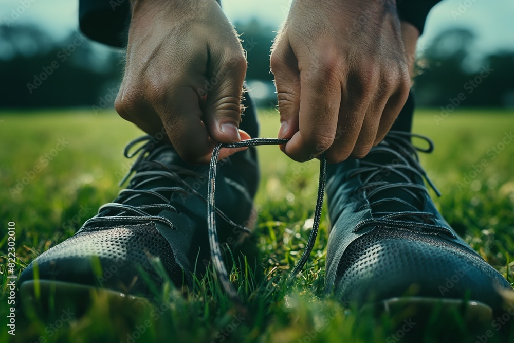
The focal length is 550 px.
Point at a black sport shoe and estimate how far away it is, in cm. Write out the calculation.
Location: (152, 224)
Edges: (23, 292), (257, 168)
Span in pixels = √((257 - 23)² + (292 - 168)²) = 265 px
Actual span ≈ 16.5 cm
Distance = focal length · actual span / span in pixels = 550 · 16.5 / 265 = 34.2 cm
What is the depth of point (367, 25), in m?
0.309
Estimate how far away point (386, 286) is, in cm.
27.2
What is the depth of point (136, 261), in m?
0.292
